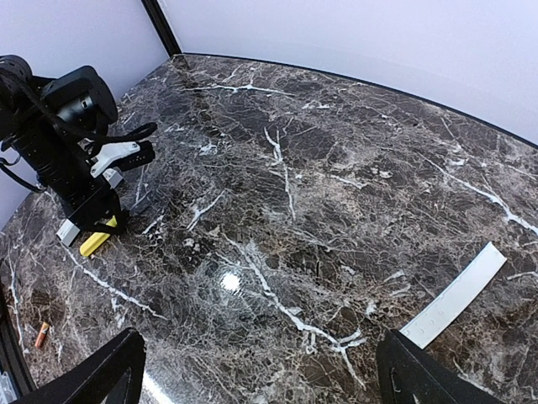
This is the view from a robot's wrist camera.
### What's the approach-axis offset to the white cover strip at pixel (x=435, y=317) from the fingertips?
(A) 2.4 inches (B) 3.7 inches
(B)

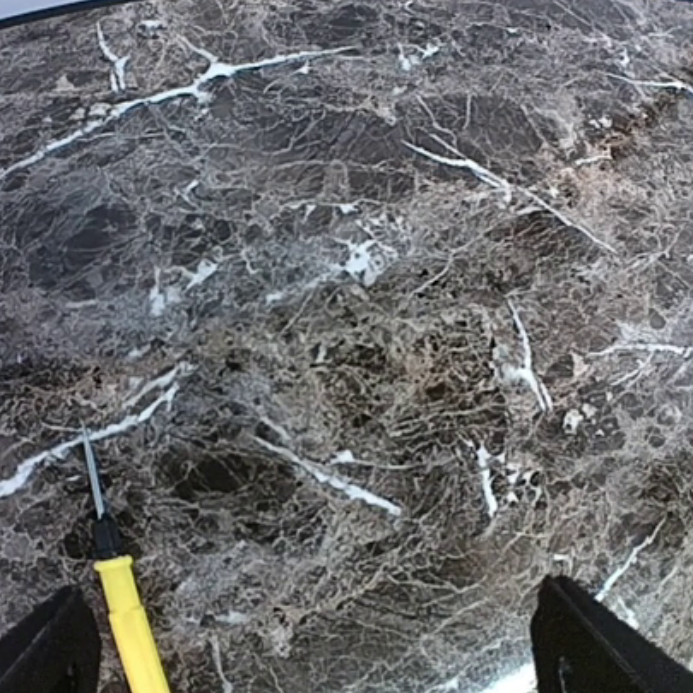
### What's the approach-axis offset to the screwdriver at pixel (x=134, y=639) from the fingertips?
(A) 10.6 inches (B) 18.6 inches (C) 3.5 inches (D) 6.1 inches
(C)

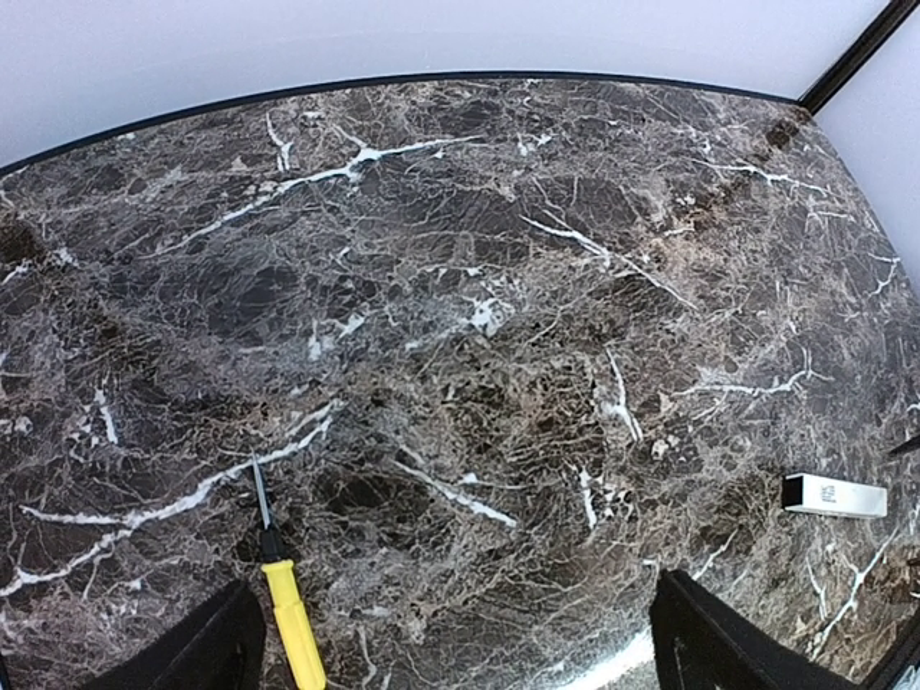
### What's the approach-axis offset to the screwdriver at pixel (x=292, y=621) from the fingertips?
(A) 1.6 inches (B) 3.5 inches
(B)

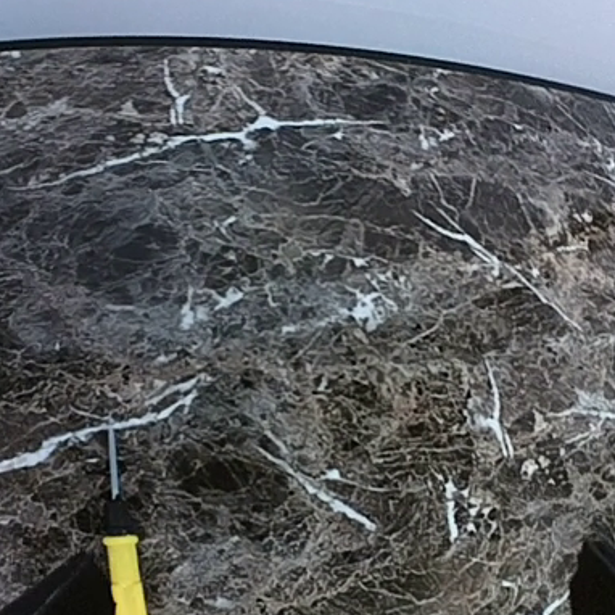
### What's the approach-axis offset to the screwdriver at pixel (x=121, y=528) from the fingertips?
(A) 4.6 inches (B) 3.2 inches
(A)

